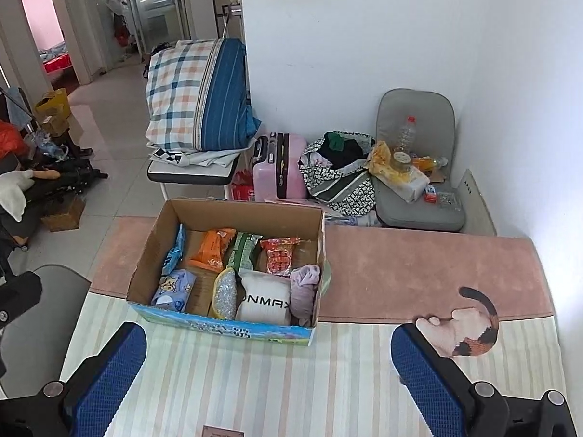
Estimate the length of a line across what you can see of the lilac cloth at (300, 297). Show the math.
Physical size ≈ 9.9 cm
Opposite edges: (296, 317), (307, 265)
Apparent size = √((307 - 296)² + (317 - 265)²) = 53 px
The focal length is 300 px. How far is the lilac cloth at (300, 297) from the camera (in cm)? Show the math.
Distance from the camera = focal length · physical size / apparent size = 300 · 9.9 / 53 = 56.0 cm
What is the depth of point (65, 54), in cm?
347.8
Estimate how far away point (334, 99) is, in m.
1.193
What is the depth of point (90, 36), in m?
3.154
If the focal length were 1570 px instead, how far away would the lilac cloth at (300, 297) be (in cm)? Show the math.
Distance from the camera = focal length · physical size / apparent size = 1570 · 9.9 / 53 = 293.3 cm
